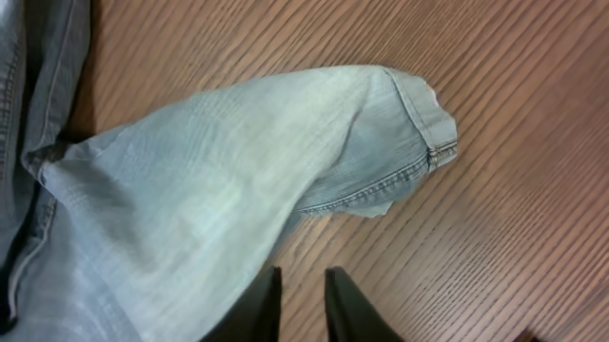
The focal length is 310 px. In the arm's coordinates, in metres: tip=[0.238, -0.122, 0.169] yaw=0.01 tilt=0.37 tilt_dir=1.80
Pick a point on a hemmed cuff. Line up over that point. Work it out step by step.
Hemmed cuff: pixel (428, 142)
Where the gripper would land: (318, 201)
Gap right in the image ~ 0.083 m
Gap up in the image ~ 0.047 m
Image right, in the arm's axes = (cos(yaw), sin(yaw)) = (cos(0.01), sin(0.01)) = (1.000, 0.010)
Image up, in the arm's axes = (-sin(yaw), cos(yaw)) = (-0.010, 1.000)
Move = gap right * image right + gap up * image up = 0.083 * (1.000, 0.010) + 0.047 * (-0.010, 1.000) = (0.083, 0.048) m
Goal = tip + move = (0.238, -0.122) + (0.083, 0.048) = (0.321, -0.074) m
Length of the move = sqrt(0.083**2 + 0.048**2) = 0.096 m
Lined up before moving (within 0.02 m)? 0.096 >= 0.02, so no
